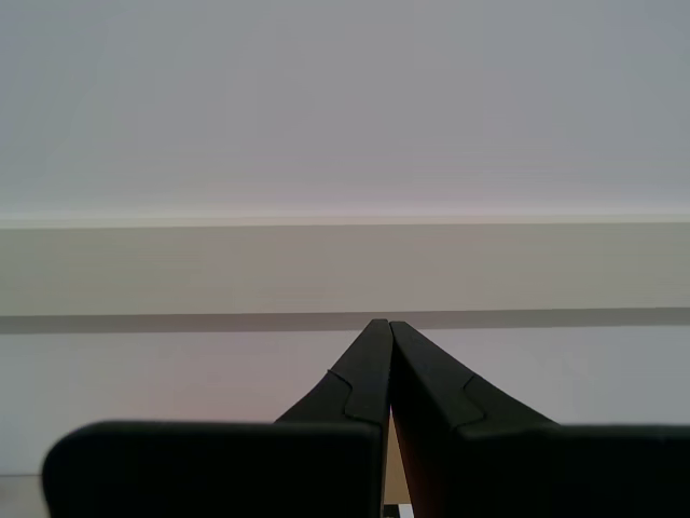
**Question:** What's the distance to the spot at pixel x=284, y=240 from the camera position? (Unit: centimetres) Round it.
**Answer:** That's 44 cm.

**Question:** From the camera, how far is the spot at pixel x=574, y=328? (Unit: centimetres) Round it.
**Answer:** It's 49 cm away.

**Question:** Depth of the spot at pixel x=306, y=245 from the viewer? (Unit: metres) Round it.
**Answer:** The camera is 0.44 m from the spot at pixel x=306, y=245.

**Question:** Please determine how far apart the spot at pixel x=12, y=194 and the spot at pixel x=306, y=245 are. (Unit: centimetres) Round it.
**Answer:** Estimated: 32 cm.

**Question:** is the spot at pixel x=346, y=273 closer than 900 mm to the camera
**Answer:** Yep

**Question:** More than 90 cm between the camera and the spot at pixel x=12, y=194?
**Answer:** Nope

